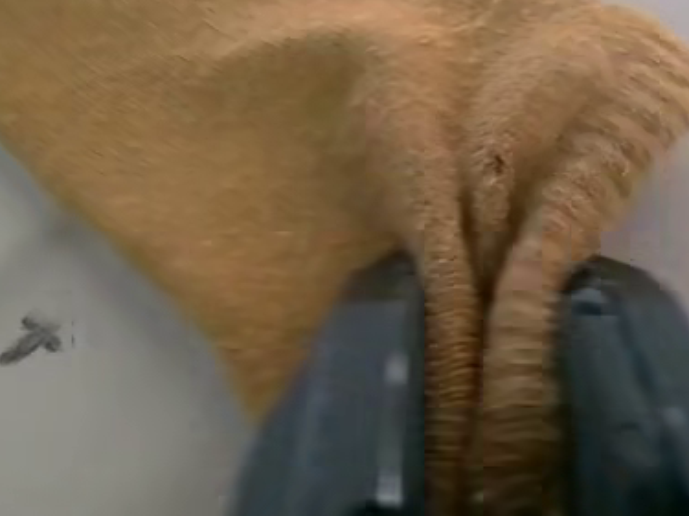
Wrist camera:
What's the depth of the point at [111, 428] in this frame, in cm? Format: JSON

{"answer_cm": 10.5}

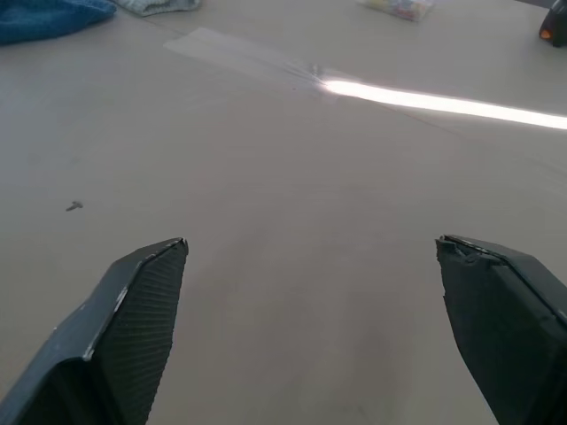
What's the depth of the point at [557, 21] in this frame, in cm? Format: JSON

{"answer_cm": 41.3}

